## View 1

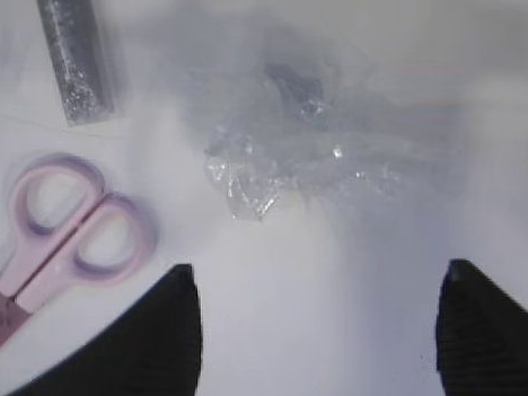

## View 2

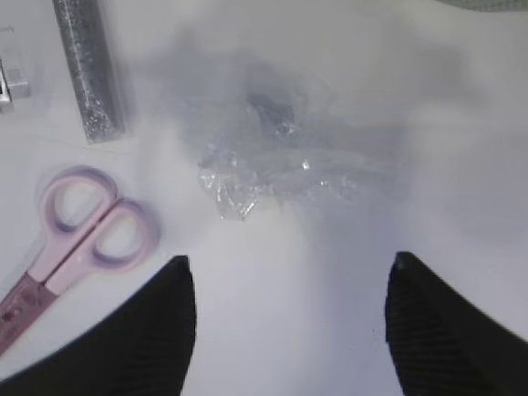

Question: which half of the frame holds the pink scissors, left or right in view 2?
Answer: left

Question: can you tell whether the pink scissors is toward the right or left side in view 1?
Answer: left

